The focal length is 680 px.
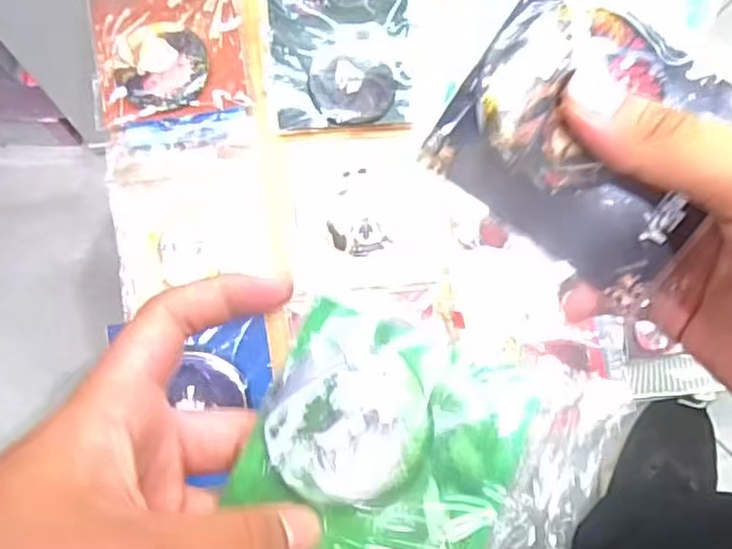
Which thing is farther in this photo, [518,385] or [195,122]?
[195,122]

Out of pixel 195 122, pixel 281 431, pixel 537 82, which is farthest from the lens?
pixel 195 122

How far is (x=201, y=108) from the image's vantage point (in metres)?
0.429

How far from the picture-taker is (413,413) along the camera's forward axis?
227 millimetres

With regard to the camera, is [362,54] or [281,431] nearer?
[281,431]

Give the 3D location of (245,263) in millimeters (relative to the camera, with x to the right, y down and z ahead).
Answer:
(-74, -6, 416)

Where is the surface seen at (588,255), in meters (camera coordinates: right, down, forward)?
(0.074, -0.006, 0.228)

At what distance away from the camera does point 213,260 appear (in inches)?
16.12

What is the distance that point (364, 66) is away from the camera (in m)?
0.441

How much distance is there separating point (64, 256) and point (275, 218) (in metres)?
0.407

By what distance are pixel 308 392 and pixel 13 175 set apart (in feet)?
2.156

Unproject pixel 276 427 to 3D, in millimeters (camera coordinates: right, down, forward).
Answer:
(-31, 53, 233)

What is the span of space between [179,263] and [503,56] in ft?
0.824

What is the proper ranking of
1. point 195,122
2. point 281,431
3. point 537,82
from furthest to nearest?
1. point 195,122
2. point 281,431
3. point 537,82

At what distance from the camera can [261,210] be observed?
1.393 ft

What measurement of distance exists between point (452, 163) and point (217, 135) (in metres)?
0.246

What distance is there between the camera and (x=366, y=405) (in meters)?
0.228

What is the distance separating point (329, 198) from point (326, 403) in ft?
0.725

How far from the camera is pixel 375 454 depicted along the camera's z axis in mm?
223

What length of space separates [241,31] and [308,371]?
0.284 meters

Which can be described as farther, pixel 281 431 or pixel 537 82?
pixel 281 431

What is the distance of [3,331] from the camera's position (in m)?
0.697

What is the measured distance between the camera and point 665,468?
648 mm
